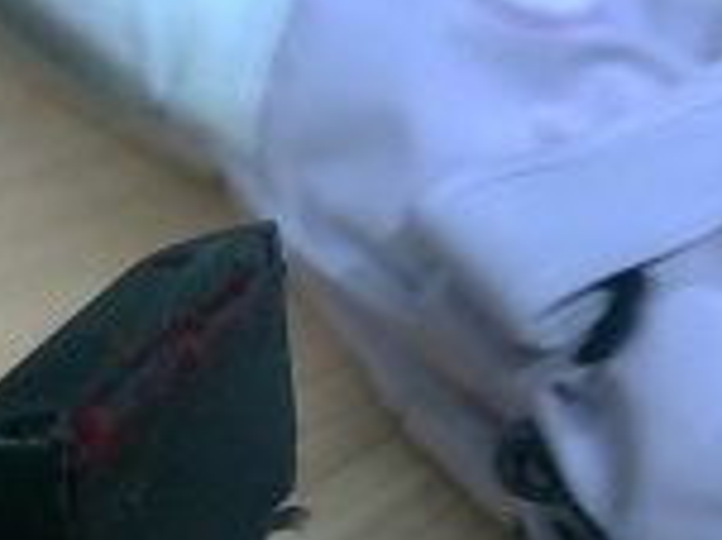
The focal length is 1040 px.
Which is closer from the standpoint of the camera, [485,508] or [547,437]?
[547,437]

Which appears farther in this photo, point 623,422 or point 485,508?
point 485,508

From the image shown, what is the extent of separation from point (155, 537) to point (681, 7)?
14.4cm

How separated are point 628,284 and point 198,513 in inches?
3.03

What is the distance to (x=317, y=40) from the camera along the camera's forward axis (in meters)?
0.173

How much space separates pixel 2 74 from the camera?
260 mm

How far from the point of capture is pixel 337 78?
170mm

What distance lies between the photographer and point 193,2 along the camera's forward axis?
18.3 cm

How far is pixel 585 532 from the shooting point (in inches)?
5.44

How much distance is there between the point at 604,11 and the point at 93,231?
118 millimetres

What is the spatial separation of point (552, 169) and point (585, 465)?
0.043 meters

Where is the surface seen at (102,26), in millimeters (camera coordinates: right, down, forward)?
(-43, -42, 192)

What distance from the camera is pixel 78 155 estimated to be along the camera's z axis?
24.6 centimetres

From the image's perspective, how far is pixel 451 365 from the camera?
0.161 metres

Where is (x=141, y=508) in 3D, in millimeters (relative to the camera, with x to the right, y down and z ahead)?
(-14, 16, 76)

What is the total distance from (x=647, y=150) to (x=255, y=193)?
0.066 m

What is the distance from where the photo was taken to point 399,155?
16.5 cm

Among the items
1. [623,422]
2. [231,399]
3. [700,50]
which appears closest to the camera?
[231,399]

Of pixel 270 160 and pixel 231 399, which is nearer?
pixel 231 399

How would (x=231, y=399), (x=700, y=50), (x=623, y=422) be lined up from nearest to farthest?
(x=231, y=399)
(x=623, y=422)
(x=700, y=50)

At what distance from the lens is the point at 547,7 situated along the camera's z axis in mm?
171

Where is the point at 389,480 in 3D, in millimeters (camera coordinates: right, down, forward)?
(6, 39, 199)
